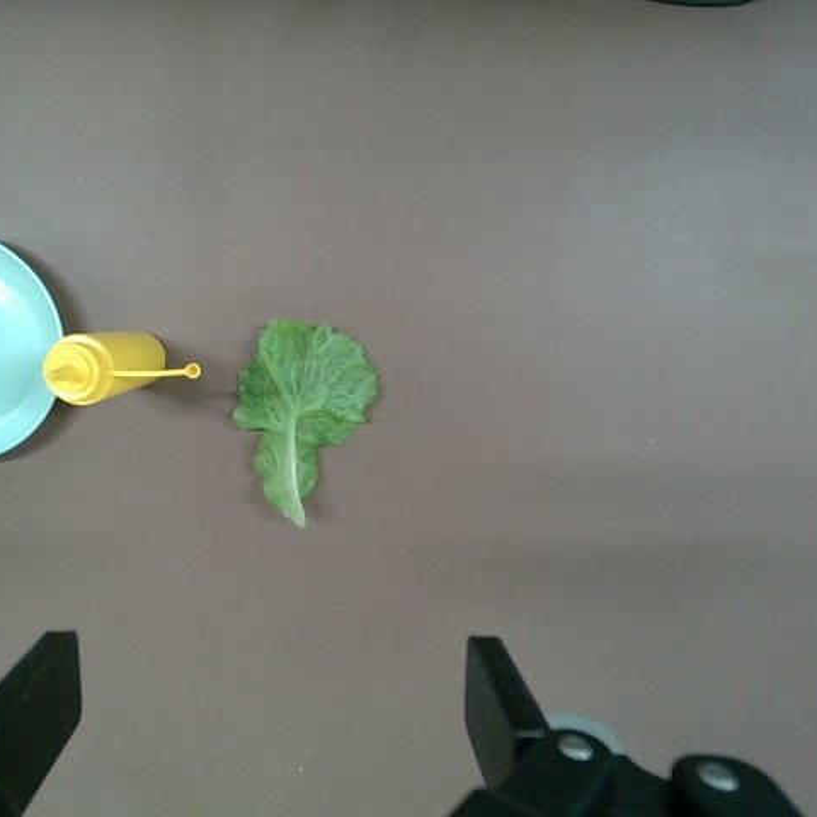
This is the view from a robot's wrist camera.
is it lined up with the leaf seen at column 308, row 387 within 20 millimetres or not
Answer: no
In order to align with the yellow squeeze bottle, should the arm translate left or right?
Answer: left
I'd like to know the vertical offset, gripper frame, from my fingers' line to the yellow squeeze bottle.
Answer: up 58 millimetres
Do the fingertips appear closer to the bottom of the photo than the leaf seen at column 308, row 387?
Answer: yes
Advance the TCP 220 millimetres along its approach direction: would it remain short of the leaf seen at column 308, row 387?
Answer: yes
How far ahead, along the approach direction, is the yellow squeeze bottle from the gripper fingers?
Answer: around 277 millimetres
